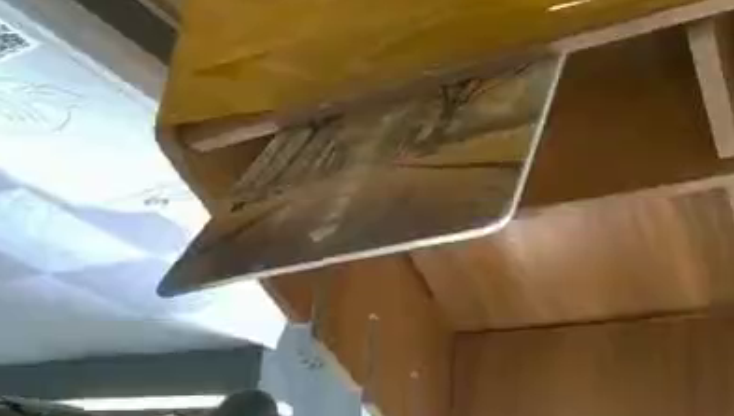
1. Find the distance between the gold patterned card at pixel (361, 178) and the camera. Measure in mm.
121 millimeters
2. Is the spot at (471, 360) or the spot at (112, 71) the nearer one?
the spot at (112, 71)
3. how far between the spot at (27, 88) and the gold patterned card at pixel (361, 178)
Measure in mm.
141 millimeters
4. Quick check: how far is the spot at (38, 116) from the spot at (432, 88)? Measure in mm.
146 millimeters
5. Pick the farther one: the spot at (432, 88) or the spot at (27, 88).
the spot at (27, 88)
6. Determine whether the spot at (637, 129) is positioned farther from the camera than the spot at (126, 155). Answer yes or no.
no
